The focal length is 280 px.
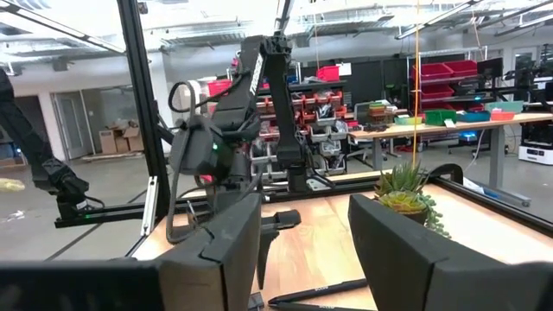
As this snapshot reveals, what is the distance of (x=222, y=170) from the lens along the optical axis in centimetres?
39.4

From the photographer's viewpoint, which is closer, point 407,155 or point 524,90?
point 524,90

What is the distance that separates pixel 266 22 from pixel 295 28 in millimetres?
513

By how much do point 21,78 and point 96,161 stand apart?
185.2 centimetres

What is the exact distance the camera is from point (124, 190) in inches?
136.70

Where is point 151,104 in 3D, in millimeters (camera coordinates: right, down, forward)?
(-307, -129, 678)

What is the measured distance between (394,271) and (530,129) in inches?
183.59

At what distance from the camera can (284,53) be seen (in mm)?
608

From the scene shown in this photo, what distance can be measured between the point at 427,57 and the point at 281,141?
5.182m

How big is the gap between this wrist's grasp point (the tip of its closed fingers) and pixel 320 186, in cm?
65.6

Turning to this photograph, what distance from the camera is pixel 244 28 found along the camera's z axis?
15.732 ft

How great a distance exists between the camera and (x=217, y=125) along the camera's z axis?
1.423 ft

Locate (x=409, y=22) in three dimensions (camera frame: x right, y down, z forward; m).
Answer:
(2.305, -2.361, 4.854)

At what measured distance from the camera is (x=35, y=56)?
4776 mm

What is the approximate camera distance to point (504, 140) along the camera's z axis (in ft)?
8.577

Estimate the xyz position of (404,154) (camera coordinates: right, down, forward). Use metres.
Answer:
(2.001, -0.046, 4.409)

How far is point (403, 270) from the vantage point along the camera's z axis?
2.65 inches

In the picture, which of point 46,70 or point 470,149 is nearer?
point 470,149

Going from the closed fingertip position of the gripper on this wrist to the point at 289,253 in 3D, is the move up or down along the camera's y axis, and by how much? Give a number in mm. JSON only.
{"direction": "down", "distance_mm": 149}

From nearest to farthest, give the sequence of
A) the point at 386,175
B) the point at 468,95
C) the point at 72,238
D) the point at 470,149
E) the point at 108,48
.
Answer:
the point at 386,175, the point at 72,238, the point at 468,95, the point at 470,149, the point at 108,48

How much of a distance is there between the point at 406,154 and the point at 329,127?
2670 mm

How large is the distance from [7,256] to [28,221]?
3.158 ft

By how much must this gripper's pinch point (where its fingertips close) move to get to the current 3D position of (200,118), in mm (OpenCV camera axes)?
(-116, -70, 270)

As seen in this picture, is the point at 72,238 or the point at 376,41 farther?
the point at 376,41

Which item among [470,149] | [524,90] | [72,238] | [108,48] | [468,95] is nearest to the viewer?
[72,238]

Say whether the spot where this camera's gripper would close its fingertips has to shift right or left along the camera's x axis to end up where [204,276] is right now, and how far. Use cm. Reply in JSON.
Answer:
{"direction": "left", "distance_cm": 2.4}

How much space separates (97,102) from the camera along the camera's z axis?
499.5 centimetres
